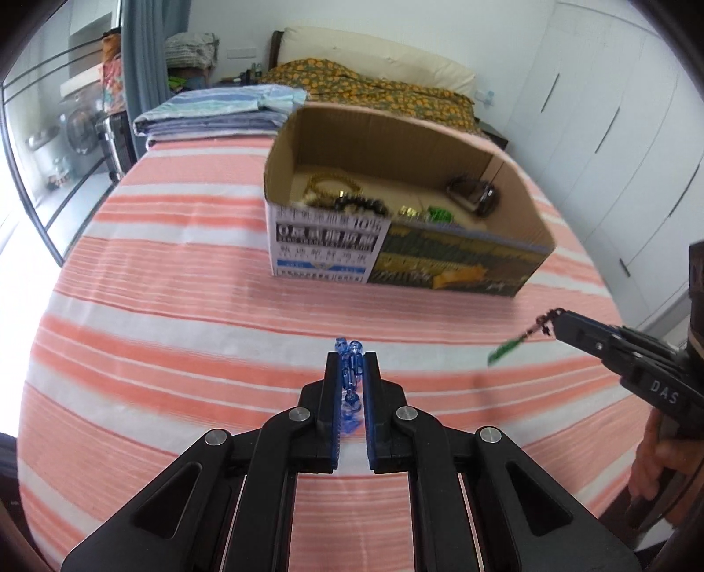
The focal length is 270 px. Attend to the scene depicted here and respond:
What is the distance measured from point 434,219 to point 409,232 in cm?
13.3

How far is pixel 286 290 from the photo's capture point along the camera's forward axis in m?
0.233

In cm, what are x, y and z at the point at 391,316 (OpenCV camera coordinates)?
(3.7, 2.2, 23.8)

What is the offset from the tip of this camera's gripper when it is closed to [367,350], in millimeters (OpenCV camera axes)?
(14, 12, 84)

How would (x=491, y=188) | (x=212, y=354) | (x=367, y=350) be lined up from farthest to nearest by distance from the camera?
(x=491, y=188), (x=367, y=350), (x=212, y=354)

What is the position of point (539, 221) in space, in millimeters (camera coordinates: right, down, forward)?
(224, -82, 256)

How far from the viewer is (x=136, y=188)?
27.5cm

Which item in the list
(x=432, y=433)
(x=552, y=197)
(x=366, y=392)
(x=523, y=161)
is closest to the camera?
(x=432, y=433)

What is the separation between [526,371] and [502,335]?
0.158 feet

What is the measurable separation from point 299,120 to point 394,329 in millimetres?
267

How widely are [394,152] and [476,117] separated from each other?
2.651 m

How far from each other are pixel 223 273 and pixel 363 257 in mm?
127

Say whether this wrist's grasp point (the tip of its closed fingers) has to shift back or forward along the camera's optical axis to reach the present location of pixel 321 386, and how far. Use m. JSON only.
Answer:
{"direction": "back", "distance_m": 0.038}

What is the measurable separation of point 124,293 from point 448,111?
227.7 centimetres

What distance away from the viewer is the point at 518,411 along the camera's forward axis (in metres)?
0.202

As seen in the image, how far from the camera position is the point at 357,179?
350mm

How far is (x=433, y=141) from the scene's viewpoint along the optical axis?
317mm

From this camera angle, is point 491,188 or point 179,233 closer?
point 179,233

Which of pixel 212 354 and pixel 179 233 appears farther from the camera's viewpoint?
pixel 179 233

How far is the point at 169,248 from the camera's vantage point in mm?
232

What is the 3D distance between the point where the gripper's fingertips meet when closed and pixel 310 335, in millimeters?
88

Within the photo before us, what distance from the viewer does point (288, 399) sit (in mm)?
180

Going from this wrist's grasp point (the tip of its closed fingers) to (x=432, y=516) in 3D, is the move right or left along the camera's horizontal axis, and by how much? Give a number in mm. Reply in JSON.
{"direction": "right", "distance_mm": 17}

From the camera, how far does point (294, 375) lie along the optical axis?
0.191 metres

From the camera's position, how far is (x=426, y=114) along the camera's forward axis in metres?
1.618

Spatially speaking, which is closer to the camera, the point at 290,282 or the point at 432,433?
the point at 432,433

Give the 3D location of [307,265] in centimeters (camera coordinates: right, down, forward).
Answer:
(-3.6, -2.2, 23.0)
